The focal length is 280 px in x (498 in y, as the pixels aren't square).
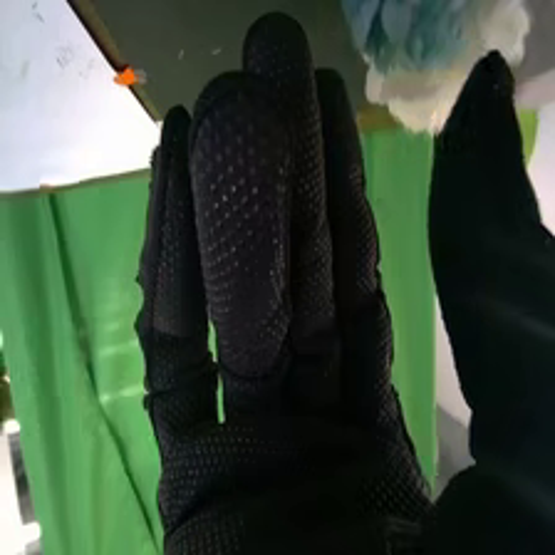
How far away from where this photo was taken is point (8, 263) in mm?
1104

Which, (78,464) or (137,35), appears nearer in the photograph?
(137,35)

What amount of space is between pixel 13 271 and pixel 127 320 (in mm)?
434

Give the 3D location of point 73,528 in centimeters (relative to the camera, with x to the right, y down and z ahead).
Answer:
(-92.5, 63.6, 123.8)

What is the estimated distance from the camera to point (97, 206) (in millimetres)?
1160

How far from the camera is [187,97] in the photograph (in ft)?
0.65

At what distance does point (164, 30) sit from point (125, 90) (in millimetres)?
57

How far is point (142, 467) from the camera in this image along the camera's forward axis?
49.95 inches

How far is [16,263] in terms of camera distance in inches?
43.74

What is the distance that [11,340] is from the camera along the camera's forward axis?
3.681 feet

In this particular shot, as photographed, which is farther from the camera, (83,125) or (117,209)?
(117,209)

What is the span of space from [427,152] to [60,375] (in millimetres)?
1692

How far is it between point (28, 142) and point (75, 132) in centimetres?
3.5

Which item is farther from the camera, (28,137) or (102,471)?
(102,471)

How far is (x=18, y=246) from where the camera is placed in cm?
111.1

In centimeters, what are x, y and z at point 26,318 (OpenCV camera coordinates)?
(-103.9, 9.8, 113.3)

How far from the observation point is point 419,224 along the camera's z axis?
4.147 feet

